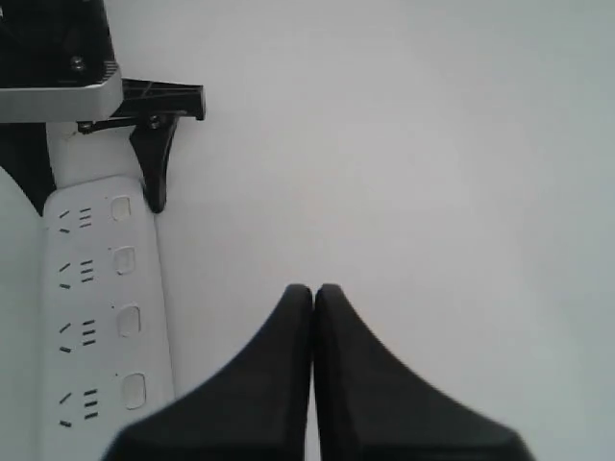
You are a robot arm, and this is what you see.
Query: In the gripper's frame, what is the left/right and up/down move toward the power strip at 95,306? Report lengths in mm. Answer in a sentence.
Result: The gripper should go 132 mm left and 87 mm down.
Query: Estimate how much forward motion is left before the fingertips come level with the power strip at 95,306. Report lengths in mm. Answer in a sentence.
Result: It's 159 mm.
